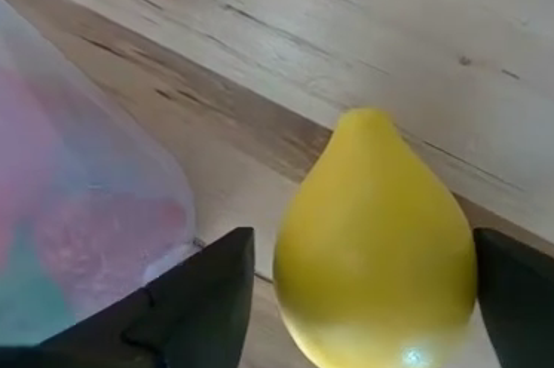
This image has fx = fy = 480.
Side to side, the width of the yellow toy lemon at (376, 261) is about 4.3 centimetres.
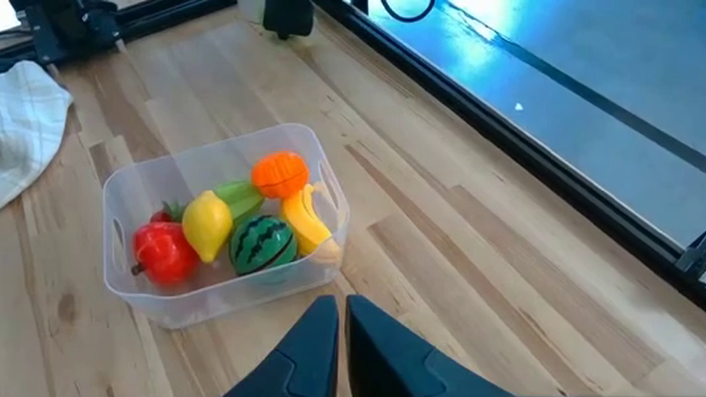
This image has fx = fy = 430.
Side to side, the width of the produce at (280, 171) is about 5.0 centimetres.
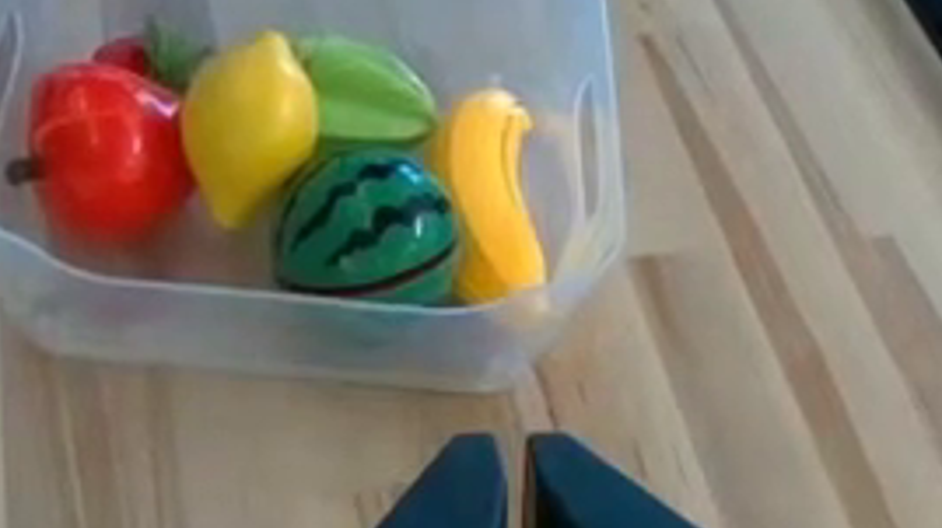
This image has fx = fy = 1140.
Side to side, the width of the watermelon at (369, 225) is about 5.6 centimetres.
